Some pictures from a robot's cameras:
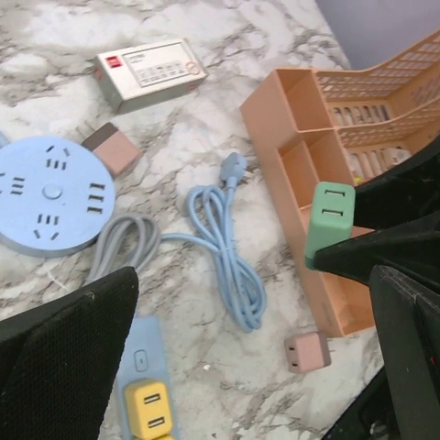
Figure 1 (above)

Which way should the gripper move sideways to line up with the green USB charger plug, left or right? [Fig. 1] Right
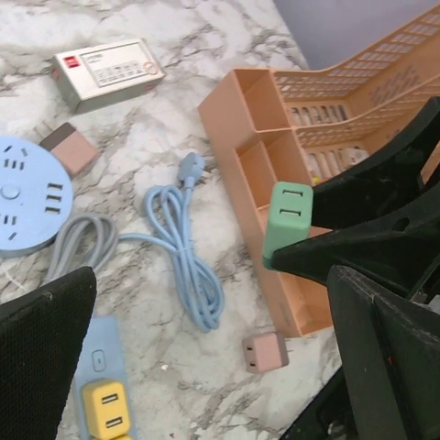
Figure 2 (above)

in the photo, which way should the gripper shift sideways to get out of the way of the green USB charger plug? Left
